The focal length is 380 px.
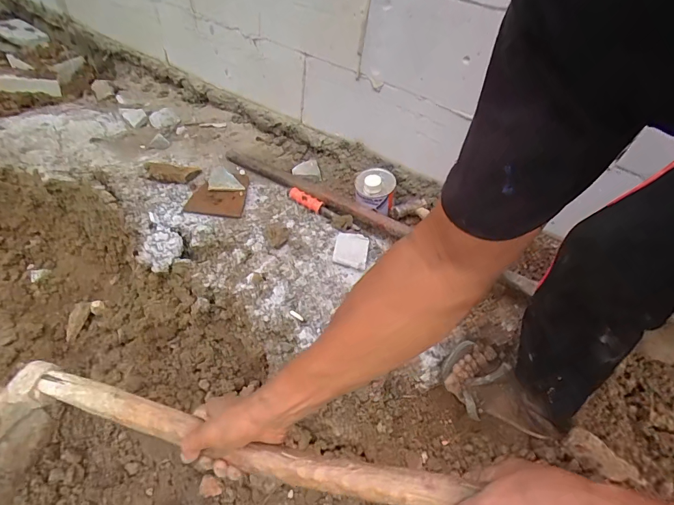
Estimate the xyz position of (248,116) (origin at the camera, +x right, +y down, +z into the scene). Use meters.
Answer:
(-0.262, -0.401, 1.124)

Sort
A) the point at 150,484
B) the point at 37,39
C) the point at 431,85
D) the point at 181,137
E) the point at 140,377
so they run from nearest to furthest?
the point at 150,484 < the point at 140,377 < the point at 431,85 < the point at 181,137 < the point at 37,39

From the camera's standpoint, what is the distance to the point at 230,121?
1.14 m

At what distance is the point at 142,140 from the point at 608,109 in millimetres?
1097

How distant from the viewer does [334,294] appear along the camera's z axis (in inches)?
29.70

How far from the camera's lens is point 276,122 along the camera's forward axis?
1.06m

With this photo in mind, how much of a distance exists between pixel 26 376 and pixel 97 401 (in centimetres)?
13.8

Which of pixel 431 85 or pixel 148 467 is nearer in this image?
pixel 148 467

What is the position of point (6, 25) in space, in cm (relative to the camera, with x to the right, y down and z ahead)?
(-117.0, -80.4, 134.5)

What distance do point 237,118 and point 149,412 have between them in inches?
35.43

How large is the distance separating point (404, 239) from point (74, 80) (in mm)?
1537

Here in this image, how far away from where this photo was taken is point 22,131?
0.95 meters

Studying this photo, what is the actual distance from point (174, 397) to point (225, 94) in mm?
849

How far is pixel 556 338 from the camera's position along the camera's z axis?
47.7 centimetres

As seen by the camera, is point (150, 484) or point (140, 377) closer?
point (150, 484)

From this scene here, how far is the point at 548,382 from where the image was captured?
54.6 cm

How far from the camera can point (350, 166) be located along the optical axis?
1.02 m

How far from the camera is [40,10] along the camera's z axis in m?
1.31

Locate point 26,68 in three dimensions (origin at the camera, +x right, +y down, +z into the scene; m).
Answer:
(-0.990, -0.589, 1.214)

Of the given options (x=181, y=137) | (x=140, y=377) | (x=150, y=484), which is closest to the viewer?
(x=150, y=484)

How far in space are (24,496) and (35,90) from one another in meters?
1.18

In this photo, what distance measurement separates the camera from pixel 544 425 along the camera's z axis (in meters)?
0.62

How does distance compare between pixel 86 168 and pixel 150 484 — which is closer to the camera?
pixel 150 484
